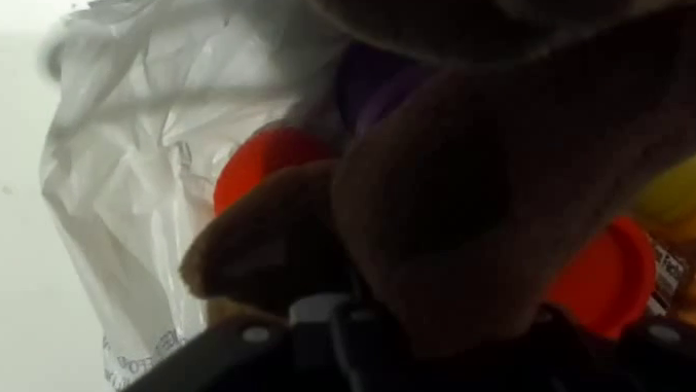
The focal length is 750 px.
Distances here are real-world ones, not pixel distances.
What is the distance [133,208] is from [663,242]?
172 mm

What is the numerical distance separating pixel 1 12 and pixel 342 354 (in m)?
0.182

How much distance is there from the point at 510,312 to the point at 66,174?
17.3 centimetres

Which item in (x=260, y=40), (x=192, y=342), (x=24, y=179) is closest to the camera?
(x=192, y=342)

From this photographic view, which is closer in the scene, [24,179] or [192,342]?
[192,342]

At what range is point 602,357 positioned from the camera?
118 millimetres

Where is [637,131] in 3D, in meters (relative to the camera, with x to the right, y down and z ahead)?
(0.038, -0.009, 0.103)

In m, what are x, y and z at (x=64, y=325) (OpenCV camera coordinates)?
(-0.114, 0.052, 0.294)

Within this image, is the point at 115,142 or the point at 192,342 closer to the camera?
the point at 192,342

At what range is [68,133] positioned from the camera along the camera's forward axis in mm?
238

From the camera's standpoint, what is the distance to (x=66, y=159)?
9.48 inches

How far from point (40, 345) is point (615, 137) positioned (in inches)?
10.26

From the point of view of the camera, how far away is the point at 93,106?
23.3 centimetres

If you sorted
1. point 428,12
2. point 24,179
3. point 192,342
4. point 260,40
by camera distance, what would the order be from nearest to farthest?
1. point 428,12
2. point 192,342
3. point 260,40
4. point 24,179

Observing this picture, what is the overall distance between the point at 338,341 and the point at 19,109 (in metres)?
0.178

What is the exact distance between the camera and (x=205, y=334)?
0.393ft

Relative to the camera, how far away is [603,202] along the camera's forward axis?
110mm

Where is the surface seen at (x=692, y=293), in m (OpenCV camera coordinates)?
(0.108, 0.031, 0.253)

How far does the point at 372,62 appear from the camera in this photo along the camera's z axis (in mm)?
224

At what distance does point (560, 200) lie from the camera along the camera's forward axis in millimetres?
109

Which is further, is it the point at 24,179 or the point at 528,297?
the point at 24,179

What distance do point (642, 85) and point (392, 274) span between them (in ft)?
0.147

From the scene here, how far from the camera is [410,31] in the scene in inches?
3.76
